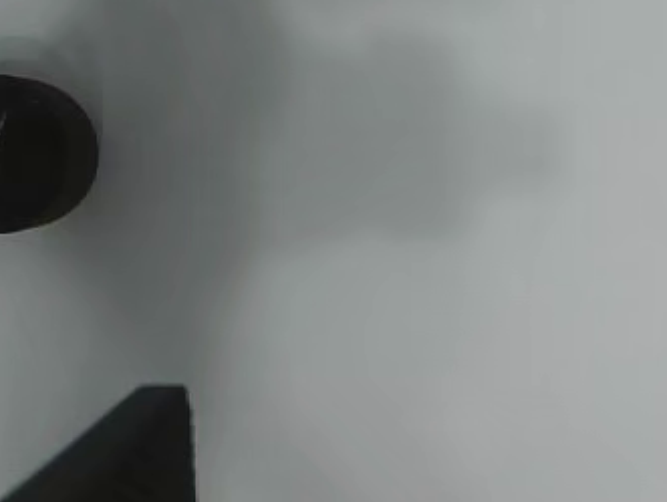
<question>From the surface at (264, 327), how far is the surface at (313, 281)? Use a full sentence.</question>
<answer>The segment joining the surface at (264, 327) and the surface at (313, 281) has a length of 0.9 inches.</answer>
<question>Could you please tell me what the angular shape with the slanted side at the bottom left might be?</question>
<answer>It looks like part of the gripper, probably one of its fingers or jaws.</answer>
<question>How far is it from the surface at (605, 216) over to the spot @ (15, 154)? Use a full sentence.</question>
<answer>As the crow flies, the surface at (605, 216) to the spot @ (15, 154) is 7.7 inches.</answer>
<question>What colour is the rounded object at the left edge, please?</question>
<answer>The rounded object is black.</answer>
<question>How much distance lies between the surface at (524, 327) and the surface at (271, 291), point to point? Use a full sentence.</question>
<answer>The 3D distance between the surface at (524, 327) and the surface at (271, 291) comes to 3.4 inches.</answer>
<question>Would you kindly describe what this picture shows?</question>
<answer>The picture shows a plain, pale grey surface with soft shadows across it, a dark rounded object cut off by the left edge, and a dark angular shape at the bottom left.</answer>
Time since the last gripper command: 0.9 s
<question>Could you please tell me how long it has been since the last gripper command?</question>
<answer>0.9 s</answer>
